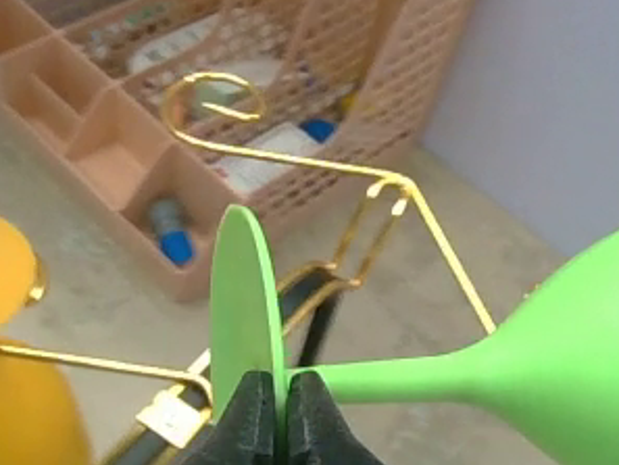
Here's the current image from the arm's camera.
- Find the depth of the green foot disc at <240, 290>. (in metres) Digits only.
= 0.166
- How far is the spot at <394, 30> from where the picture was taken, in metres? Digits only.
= 0.660
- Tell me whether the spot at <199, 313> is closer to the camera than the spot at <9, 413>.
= No
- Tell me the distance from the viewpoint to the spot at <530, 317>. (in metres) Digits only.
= 0.180
